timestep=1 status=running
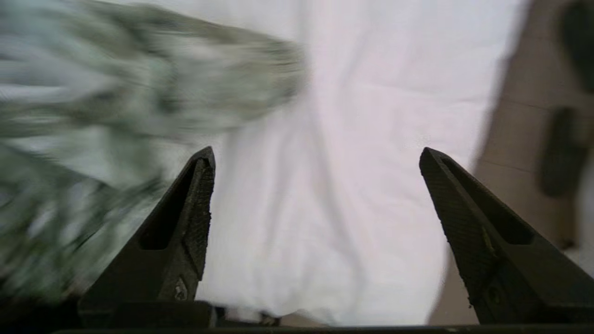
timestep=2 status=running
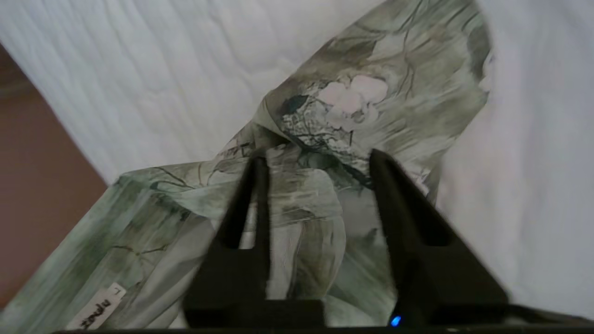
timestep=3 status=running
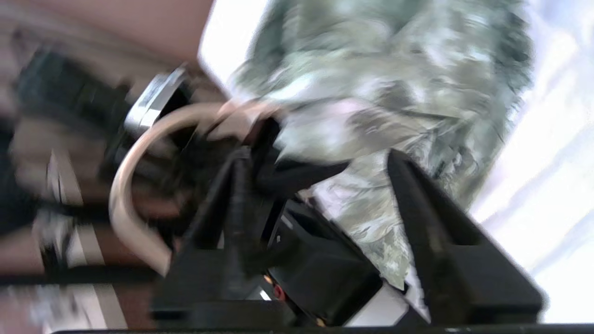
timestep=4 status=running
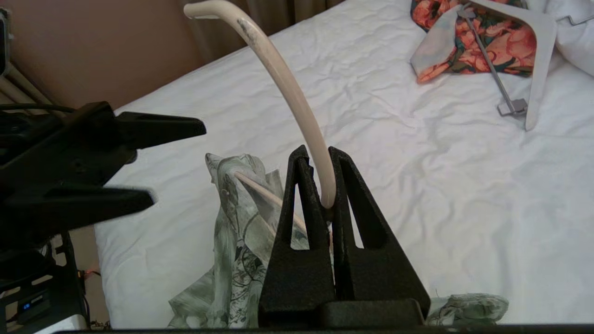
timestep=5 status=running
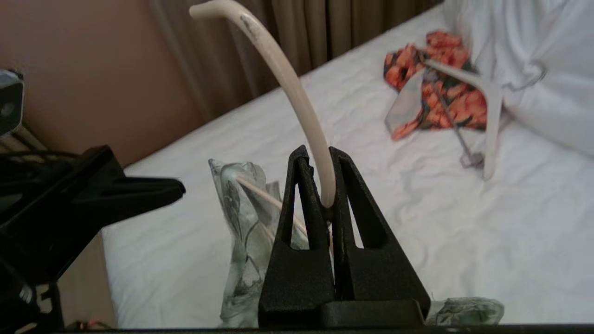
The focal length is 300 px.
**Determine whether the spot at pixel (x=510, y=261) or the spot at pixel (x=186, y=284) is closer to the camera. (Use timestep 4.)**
The spot at pixel (x=510, y=261)

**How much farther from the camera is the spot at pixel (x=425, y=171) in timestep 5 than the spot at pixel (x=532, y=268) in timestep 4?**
29.2 cm

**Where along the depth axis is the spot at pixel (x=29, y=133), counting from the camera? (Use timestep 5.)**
Roughly 128.5 cm

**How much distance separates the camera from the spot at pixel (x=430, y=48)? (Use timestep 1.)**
Roughly 33.2 cm

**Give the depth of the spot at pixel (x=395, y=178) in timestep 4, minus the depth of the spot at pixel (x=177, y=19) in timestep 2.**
22.6 cm

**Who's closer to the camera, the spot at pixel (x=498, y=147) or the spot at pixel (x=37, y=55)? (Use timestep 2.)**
The spot at pixel (x=498, y=147)

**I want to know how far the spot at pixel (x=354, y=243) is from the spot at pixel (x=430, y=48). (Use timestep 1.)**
Roughly 24.0 cm

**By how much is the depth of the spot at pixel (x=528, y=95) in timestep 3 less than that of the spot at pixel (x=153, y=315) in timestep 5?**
25.6 cm

